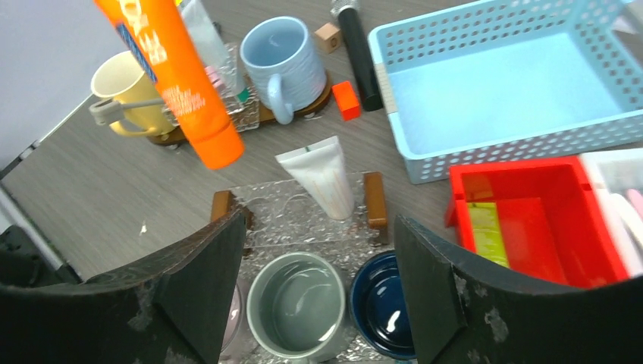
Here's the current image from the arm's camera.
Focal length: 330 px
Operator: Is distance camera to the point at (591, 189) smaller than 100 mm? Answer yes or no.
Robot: No.
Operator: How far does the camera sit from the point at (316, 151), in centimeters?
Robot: About 25.2 cm.
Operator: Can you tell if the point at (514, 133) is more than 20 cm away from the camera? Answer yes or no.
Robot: Yes.
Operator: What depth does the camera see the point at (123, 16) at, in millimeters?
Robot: About 164 mm.
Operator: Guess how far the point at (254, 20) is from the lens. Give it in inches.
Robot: About 24.7 in.
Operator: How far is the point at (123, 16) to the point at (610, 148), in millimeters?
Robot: About 494 mm.
